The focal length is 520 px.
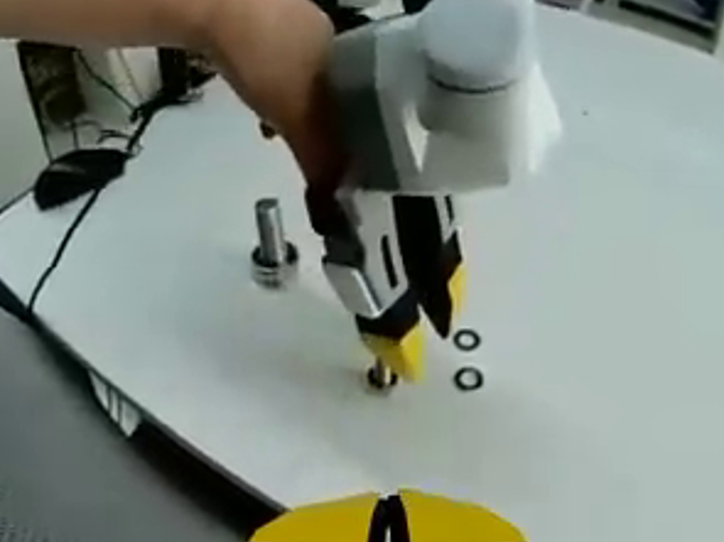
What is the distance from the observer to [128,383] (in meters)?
0.329

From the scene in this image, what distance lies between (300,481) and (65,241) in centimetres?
33.6

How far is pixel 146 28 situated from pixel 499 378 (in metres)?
0.288

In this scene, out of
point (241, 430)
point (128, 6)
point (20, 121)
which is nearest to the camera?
point (128, 6)

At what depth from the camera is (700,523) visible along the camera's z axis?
23.9 centimetres

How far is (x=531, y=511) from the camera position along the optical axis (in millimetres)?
261

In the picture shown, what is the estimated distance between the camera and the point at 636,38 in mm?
938

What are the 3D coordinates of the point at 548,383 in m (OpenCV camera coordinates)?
(0.125, 0.076, 0.325)

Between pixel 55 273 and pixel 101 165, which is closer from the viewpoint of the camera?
pixel 55 273

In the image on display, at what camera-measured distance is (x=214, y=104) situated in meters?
0.646

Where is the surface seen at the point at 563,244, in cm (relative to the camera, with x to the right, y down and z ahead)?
(17.6, -2.3, 42.8)

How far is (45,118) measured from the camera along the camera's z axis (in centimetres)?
203.7

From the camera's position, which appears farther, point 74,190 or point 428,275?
point 74,190

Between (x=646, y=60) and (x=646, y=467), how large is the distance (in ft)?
2.777

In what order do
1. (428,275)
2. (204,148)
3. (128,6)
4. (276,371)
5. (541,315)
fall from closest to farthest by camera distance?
(128,6) → (428,275) → (276,371) → (541,315) → (204,148)

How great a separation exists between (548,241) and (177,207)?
34.6 cm

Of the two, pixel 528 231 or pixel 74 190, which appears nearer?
pixel 528 231

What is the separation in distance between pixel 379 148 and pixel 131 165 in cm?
45.4

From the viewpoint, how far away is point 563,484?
0.272 metres

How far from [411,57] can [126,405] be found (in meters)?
0.296

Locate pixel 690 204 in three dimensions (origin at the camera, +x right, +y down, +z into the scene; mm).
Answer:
(354, -71, 474)

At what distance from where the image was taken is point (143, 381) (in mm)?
331

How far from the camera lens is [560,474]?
27.7 centimetres
